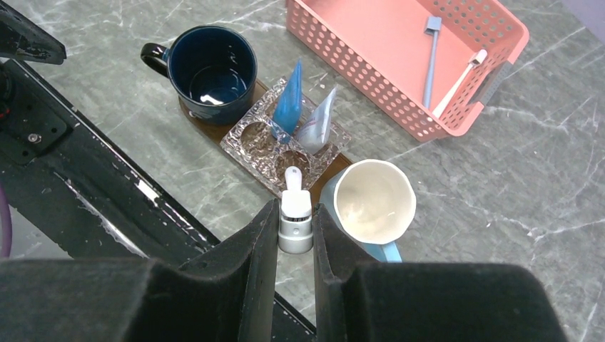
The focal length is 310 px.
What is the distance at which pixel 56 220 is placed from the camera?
1.195 ft

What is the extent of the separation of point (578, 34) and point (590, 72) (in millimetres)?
73

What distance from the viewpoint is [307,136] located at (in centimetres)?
29.7

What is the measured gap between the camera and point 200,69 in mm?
384

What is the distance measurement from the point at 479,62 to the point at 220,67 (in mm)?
392

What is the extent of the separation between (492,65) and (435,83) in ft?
0.26

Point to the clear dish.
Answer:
[246,142]

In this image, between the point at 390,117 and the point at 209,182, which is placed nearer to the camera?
the point at 209,182

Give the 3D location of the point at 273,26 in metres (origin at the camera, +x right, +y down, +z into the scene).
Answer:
(-0.051, -0.210, 0.454)

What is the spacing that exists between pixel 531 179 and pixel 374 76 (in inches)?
12.67

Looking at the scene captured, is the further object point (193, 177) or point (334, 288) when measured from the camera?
point (193, 177)

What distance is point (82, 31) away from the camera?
0.41 metres

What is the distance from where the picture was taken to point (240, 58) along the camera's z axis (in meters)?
0.36

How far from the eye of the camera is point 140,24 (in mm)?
419

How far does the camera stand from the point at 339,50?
15.96 inches

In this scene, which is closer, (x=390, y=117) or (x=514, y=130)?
(x=390, y=117)

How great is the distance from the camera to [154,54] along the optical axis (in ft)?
1.02

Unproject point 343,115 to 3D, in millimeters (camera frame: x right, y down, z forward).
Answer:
(52, -79, 453)
